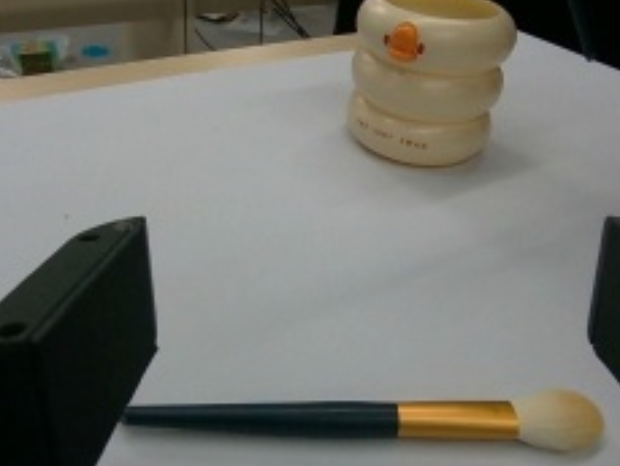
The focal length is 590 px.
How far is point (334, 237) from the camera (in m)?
0.33
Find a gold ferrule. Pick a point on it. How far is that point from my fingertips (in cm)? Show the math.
Where the fingertips would meet: pixel (377, 247), depth ≈ 11.4 cm
Gold ferrule: pixel (464, 418), depth ≈ 22.1 cm
Forward = object depth - fingertip depth = 22.1 - 11.4 = 10.7 cm
Right of the fingertips ≈ 4.2 cm
Down from the fingertips ≈ 7.2 cm
Total distance = √(forward² + right² + down²) = √(10.7² + 4.2² + 7.2²) = 13.6 cm
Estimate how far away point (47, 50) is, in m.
2.12
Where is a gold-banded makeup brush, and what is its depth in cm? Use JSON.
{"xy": [553, 418], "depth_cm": 21.9}
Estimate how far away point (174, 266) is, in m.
0.29
